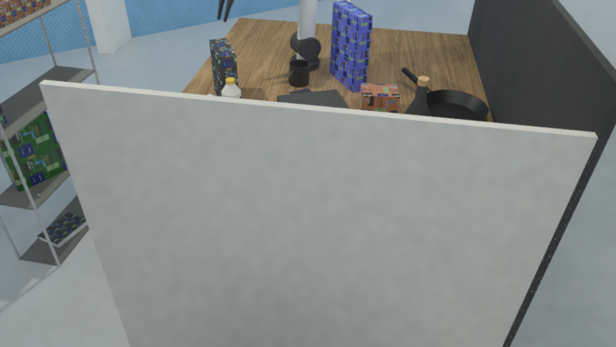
The pan seen at 452,103 vs the surface at 142,296, which is nearer the lens?
1. the pan seen at 452,103 2. the surface at 142,296
Answer: 2. the surface at 142,296
Would you say the surface at 321,63 is behind the box seen at 379,98, depth-wise, from the camera's view?
1. No 2. Yes
Answer: 2. Yes
camera to the surface at 303,52 distance pls
1. 1.96 m 2. 7.45 m 3. 3.82 m
Answer: 1. 1.96 m
